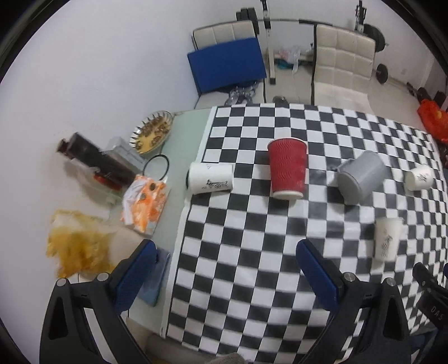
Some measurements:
Is the white paper cup near 204,177 more than 0.1 m in width? -> Nope.
Camera stays still; the grey cup near 360,176 moves. Right or left to be horizontally centred? -> Left.
The grey cup near 360,176 is the target. Which way does the white paper cup near 204,177 have to move in the image to reach it, right or left? -> Right.
In the photo, is the white paper cup near 204,177 right or left of the red cup near 288,157? -> Left.
Versus the checkered cloth near 241,294, is the grey cup near 360,176 further right or further left in the image? -> Right.
